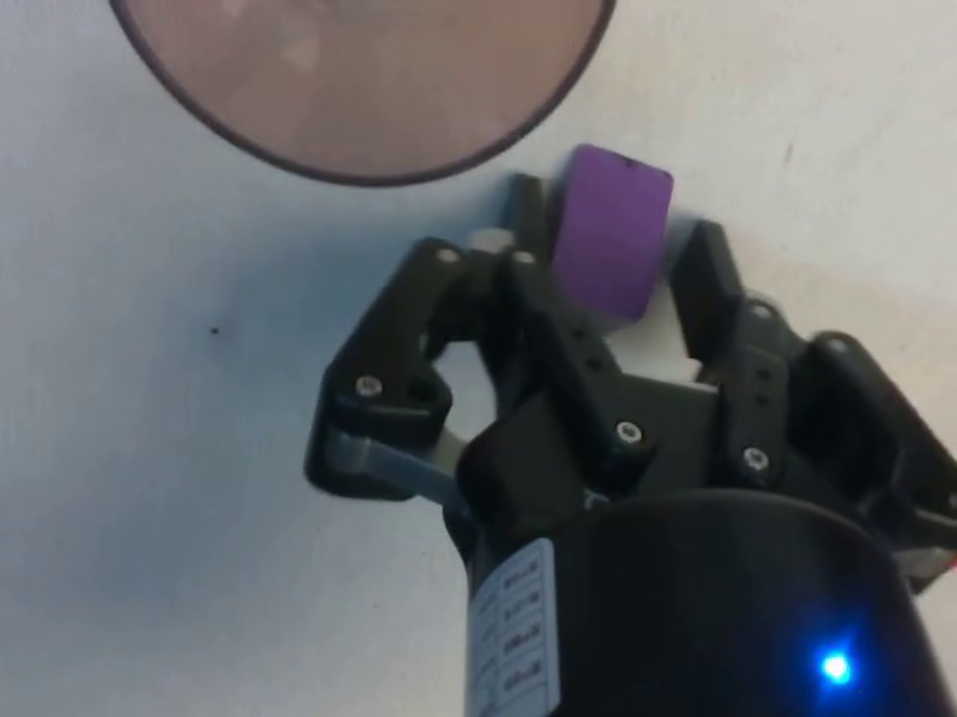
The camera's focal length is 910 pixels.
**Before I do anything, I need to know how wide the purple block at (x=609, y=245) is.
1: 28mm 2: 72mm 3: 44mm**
1

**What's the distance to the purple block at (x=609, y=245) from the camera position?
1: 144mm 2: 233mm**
2

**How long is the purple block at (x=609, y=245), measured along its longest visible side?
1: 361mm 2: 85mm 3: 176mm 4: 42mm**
4

